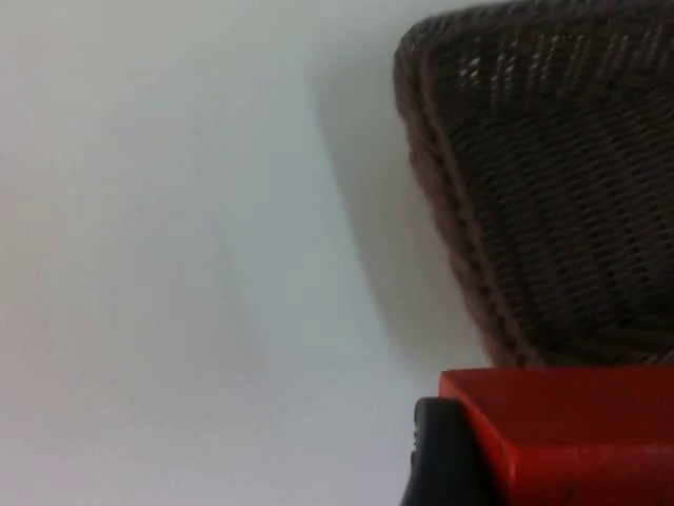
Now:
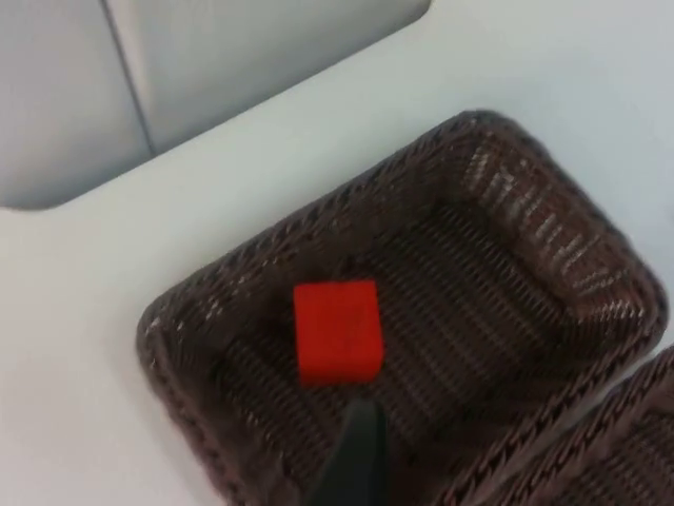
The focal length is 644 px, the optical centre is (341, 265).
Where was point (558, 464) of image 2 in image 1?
out of view
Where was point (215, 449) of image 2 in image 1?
[457, 199]
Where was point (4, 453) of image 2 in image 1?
[183, 159]
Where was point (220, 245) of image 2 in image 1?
hidden
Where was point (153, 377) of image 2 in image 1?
[407, 100]
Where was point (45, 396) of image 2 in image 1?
[241, 118]
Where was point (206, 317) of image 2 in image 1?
[461, 73]
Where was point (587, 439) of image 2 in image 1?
out of view
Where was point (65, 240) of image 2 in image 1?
out of view
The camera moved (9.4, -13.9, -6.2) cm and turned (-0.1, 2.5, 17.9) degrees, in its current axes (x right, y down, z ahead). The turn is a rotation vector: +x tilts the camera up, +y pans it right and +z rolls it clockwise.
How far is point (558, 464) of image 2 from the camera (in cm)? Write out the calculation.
In image 1: out of view, so can't triangulate
Estimated depth ≈ 36.9 cm
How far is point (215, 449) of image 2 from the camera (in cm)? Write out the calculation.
In image 1: (457, 199)
Lens distortion: small
With the camera's turn undone = (457, 199) rotated by (0.1, -2.5, -17.9) degrees = (403, 170)
Disparity in y = 170 − 449 = -279 px
Pixels from centre = 170 − 265 = -95 px
Depth = (focal length × move down − pixels from centre × move ahead) / disparity = (644 × (-13.9) − (-95) × (-6.2)) / (-279) = (-8951.6 − 589) / (-279) = -9540.6 / (-279) = 34.2 cm
